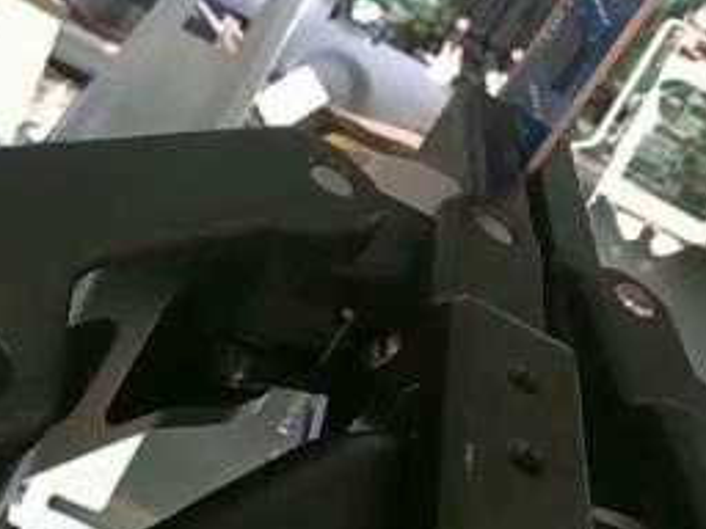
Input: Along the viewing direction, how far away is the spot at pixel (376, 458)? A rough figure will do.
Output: I'd estimate 0.09 m.
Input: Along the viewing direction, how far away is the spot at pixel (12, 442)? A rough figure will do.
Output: I'd estimate 0.07 m.
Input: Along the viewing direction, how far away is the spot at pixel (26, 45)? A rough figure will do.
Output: I'd estimate 0.21 m.
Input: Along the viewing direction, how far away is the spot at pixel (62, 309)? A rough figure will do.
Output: I'd estimate 0.08 m.
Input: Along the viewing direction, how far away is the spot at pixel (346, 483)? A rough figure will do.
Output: I'd estimate 0.08 m.
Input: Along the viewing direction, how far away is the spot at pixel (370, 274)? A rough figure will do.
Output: I'd estimate 0.11 m.
